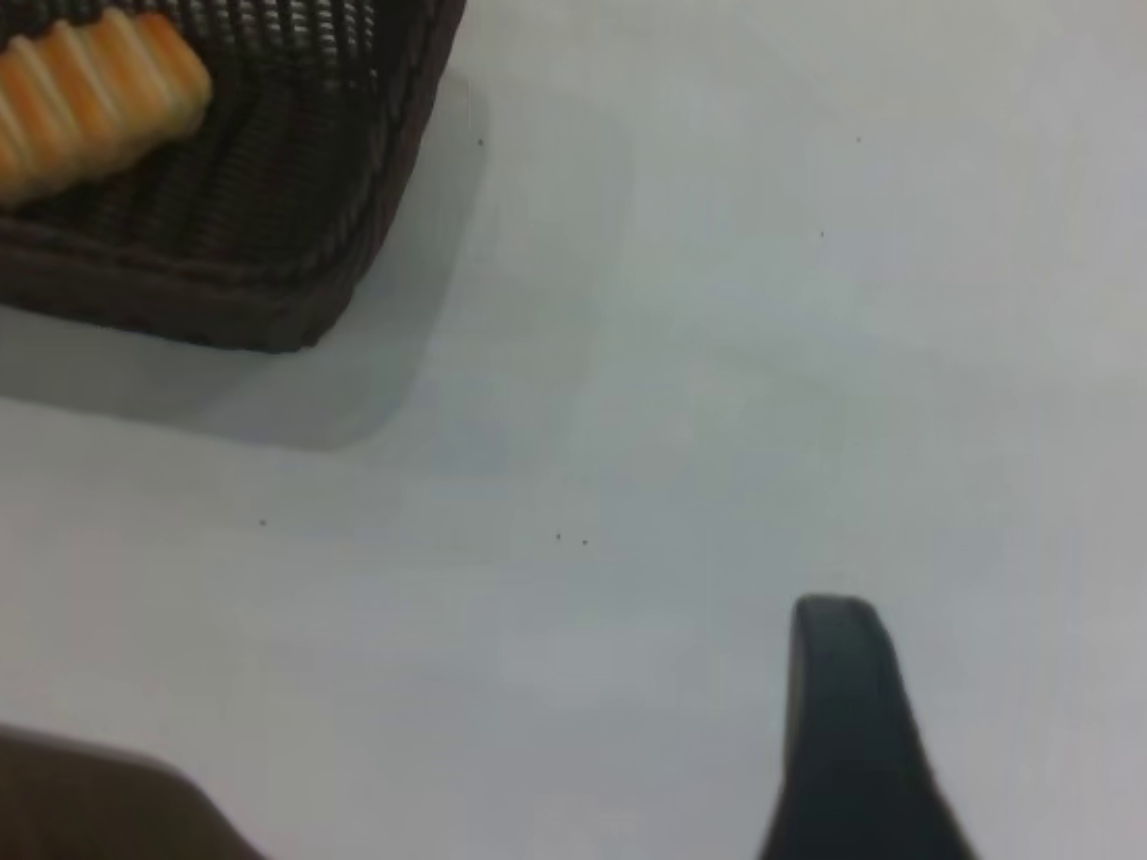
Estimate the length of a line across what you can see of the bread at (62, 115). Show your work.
Actual size: about 5.6 cm
Edges: (37, 37), (84, 179)
Size in pixels = sqrt((84 - 37)^2 + (179 - 37)^2) = 150 px
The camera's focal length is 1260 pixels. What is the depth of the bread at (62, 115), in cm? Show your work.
Depth = focal length * actual size / size in pixels = 1260 * 5.6 / 150 = 47.0 cm
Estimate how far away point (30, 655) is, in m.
0.426
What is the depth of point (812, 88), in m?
0.579
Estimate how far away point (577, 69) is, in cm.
57.7
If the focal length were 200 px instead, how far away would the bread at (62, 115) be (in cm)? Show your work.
Depth = focal length * actual size / size in pixels = 200 * 5.6 / 150 = 7.5 cm
